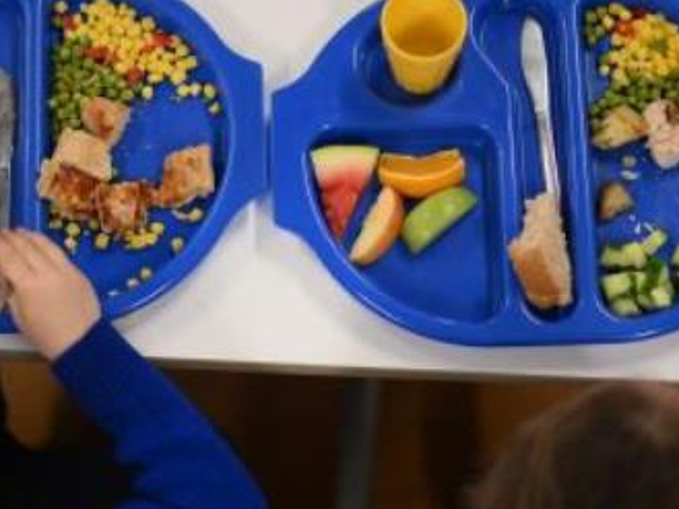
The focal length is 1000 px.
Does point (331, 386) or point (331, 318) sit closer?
point (331, 318)

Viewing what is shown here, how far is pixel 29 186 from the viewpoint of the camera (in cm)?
100

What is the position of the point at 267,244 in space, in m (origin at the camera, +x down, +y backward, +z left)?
(-0.01, -1.01, 0.07)

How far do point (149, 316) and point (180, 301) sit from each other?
0.11 ft

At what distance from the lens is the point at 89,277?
3.30 ft

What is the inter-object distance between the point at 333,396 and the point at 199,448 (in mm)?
721

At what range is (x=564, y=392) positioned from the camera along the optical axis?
5.49 ft

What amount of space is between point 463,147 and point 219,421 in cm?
77

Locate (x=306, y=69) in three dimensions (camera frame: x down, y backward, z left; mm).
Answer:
(-195, -1053, 35)

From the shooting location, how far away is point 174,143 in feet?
3.46

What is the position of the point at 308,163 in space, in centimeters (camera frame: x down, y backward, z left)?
(-9, -101, 3)

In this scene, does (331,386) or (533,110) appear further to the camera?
(331,386)

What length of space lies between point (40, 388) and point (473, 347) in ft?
3.02

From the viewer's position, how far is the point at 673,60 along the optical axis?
1057 millimetres

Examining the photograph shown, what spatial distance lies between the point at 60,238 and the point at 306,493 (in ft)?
2.46

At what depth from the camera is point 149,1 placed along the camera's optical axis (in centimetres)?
106

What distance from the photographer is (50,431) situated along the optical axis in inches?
64.1

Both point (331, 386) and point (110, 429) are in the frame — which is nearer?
point (110, 429)

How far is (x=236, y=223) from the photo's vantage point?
1.01m

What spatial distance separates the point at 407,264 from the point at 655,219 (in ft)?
0.84

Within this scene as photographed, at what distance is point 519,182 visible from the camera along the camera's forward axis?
3.37 ft
